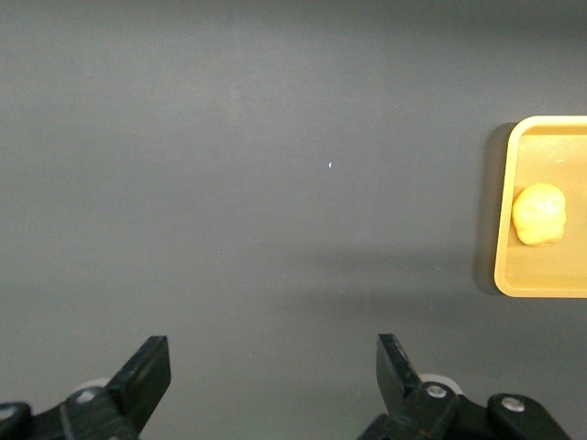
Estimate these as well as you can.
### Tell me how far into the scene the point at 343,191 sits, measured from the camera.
I'd estimate 53.9 centimetres.

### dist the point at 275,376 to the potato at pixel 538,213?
Roughly 47.2 centimetres.

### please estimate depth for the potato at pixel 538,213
The depth is 48.5 centimetres.

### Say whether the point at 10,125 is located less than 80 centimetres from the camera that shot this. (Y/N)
Y.

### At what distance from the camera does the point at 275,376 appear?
I'd estimate 59.8 centimetres.

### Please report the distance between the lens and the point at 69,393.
61.5 centimetres.

